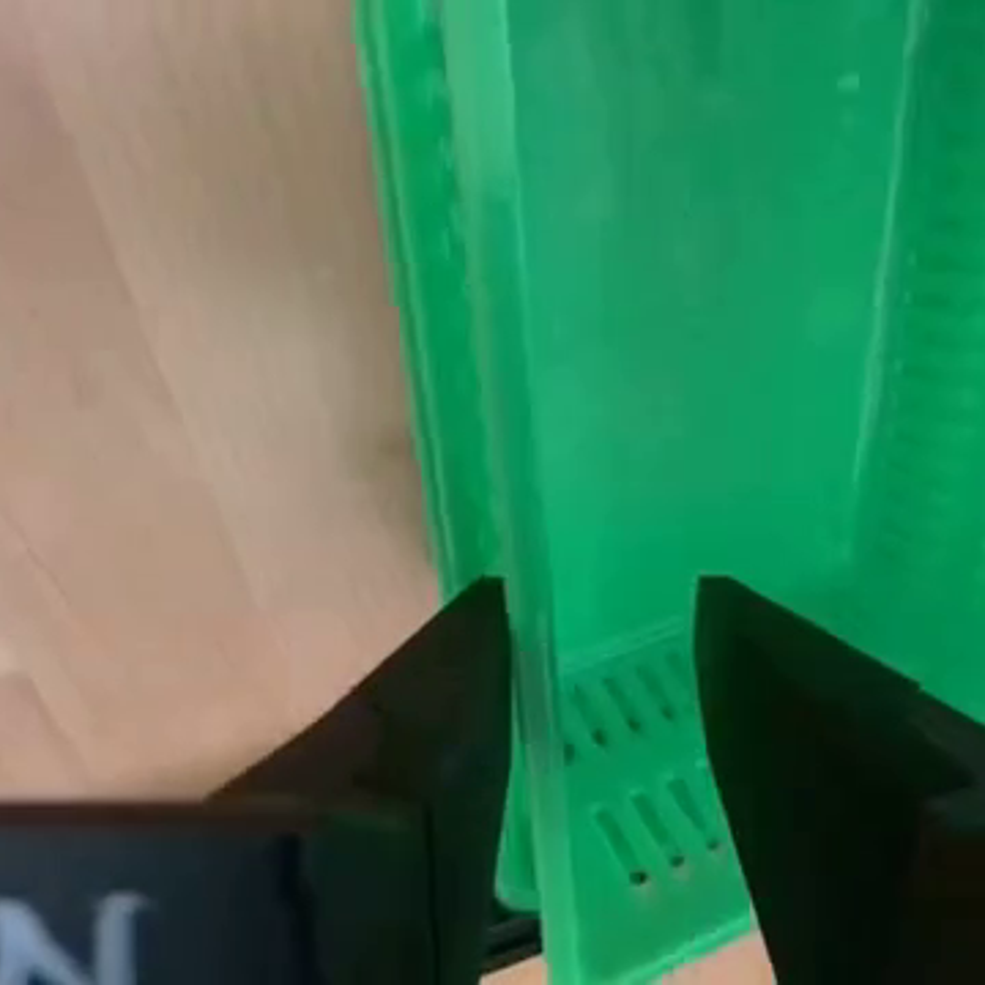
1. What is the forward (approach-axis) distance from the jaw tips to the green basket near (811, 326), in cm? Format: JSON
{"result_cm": 10.8}
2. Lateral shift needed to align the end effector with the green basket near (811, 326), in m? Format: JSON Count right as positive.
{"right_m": 0.058}
